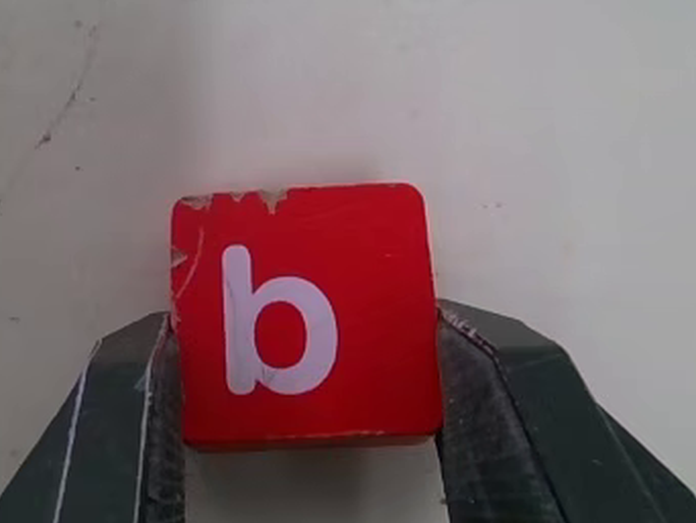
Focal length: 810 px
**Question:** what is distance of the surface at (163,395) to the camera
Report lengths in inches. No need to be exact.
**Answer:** 3 in

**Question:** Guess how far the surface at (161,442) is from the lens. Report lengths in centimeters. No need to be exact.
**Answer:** 7 cm

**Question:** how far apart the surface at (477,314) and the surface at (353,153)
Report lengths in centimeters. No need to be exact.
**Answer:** 3 cm

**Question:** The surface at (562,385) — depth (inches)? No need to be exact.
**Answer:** 3 in

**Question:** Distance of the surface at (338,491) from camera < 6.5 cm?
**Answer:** no

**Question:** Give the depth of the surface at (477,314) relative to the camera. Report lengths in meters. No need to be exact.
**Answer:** 0.09 m

